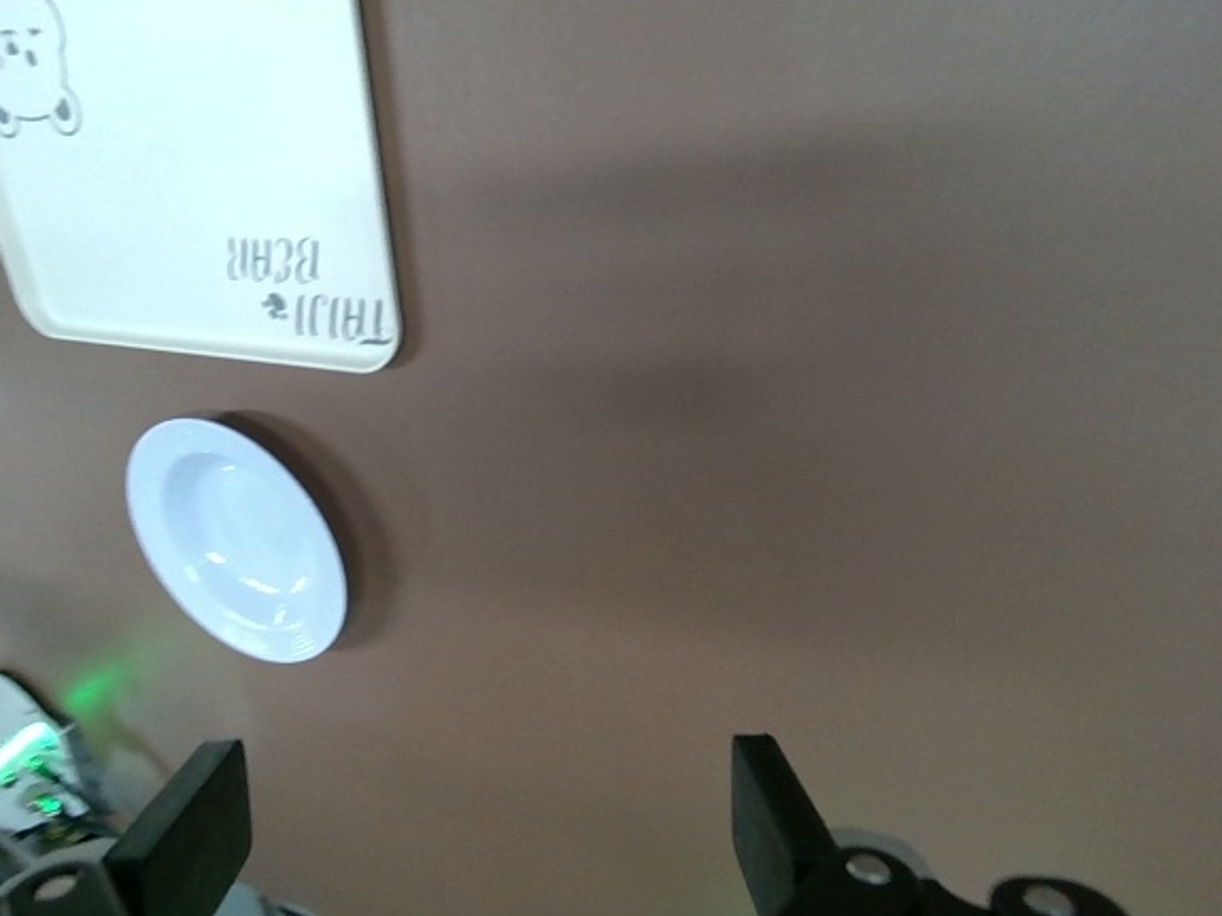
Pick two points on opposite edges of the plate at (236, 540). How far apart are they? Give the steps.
Actual size ~ 22.0 cm
Edge pixels: (138, 442), (335, 638)
Apparent size = sqrt((335 - 138)**2 + (638 - 442)**2) = 278 px
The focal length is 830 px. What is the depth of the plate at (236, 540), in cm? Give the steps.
Distance from the camera = focal length * actual size / apparent size = 830 * 22.0 / 278 = 65.7 cm
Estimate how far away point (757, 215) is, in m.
0.404
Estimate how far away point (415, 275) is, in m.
0.507
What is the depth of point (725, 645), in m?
0.517
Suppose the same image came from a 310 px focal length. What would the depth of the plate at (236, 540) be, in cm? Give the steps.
Distance from the camera = focal length * actual size / apparent size = 310 * 22.0 / 278 = 24.5 cm
